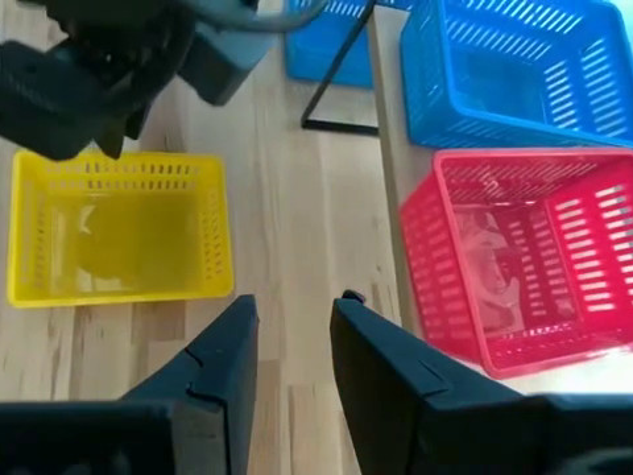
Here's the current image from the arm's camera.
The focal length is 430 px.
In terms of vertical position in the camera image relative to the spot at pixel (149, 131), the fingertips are further down.
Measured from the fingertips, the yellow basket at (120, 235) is 11.2 in away.
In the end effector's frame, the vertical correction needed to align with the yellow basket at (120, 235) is 2.7 in down.
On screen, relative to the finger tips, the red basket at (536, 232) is higher.
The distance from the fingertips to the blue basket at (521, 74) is 13.7 in.
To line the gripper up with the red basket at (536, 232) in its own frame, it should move 7.6 in to the right and 1.9 in down.
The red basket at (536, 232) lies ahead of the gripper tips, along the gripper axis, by 7.6 in.
